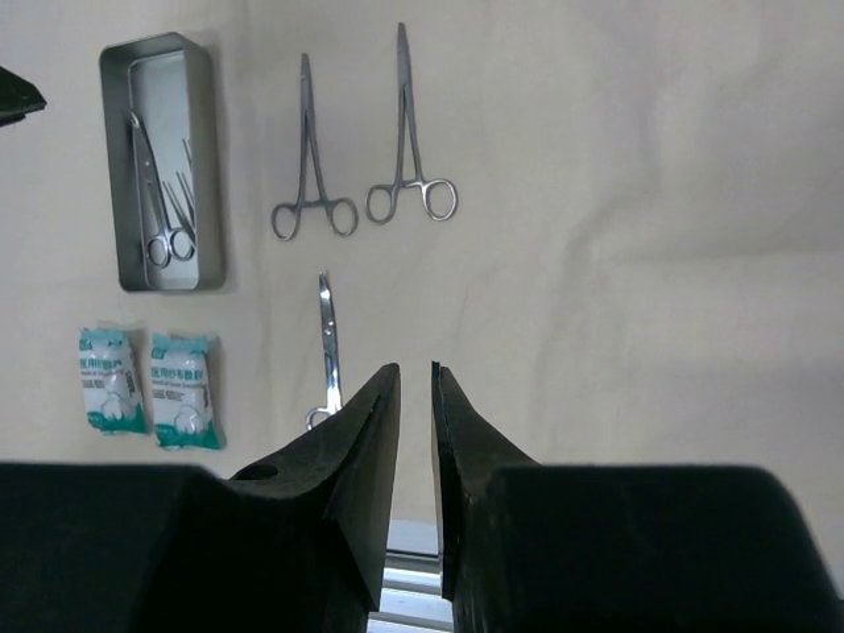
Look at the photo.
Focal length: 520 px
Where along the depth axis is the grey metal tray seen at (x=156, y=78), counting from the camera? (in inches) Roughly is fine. 17 in
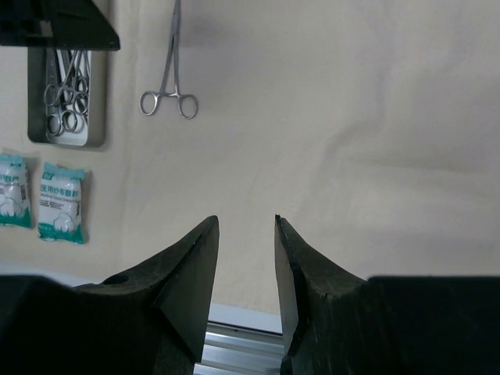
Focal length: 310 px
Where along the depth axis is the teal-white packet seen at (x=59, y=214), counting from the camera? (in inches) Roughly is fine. 15 in
